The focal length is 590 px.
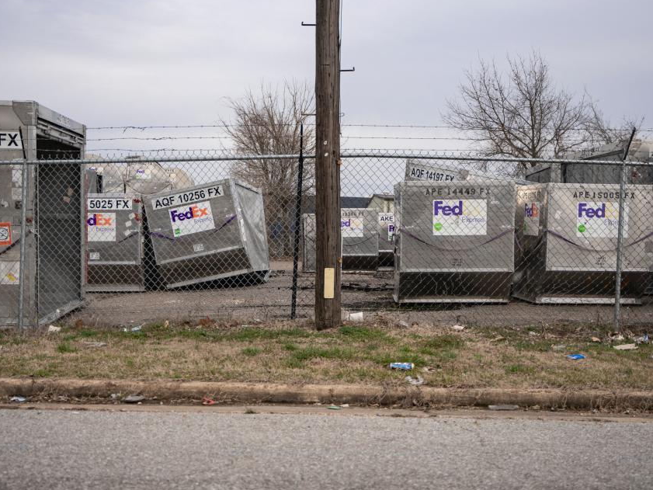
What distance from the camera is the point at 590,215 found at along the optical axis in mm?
9931

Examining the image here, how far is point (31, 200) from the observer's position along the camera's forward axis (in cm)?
743

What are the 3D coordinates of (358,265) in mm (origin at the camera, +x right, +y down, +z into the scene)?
(1079, 682, 19931)

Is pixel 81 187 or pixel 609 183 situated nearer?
pixel 81 187

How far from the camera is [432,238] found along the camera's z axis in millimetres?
9658

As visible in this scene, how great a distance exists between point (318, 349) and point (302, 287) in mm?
7461

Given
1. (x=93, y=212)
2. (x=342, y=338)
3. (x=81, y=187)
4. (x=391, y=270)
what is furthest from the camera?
(x=391, y=270)

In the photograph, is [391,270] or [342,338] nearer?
[342,338]

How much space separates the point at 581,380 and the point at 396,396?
5.53 feet

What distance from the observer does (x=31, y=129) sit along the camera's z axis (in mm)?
7458

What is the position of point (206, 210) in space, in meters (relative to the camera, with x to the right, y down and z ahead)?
(-2.49, -0.73, 12.37)

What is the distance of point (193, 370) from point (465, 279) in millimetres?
5614

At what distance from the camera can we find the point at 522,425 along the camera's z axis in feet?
14.3

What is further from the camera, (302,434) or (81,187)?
(81,187)

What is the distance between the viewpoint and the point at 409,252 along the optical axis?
31.7 ft

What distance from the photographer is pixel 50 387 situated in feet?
16.8

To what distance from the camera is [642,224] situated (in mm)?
9990

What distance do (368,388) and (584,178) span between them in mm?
9064

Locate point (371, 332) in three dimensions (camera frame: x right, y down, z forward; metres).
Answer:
(0.53, 1.04, 6.99)

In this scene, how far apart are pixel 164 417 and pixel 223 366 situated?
1.08 metres

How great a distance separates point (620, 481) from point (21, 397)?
4.62 m

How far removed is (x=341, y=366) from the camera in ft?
18.2

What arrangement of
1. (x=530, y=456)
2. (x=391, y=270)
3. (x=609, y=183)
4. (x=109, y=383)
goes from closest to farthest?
1. (x=530, y=456)
2. (x=109, y=383)
3. (x=609, y=183)
4. (x=391, y=270)
